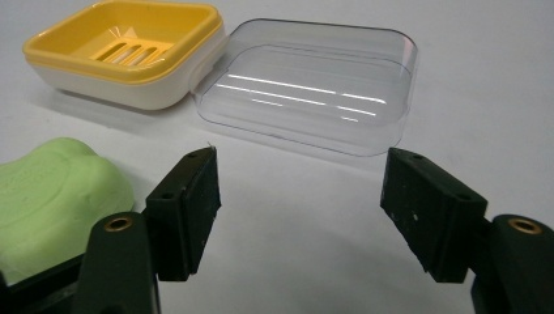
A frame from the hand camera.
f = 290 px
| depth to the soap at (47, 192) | 11 cm |
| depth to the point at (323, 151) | 16 cm |
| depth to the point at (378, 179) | 14 cm |
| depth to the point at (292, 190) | 14 cm |
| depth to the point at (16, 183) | 12 cm |
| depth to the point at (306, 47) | 22 cm |
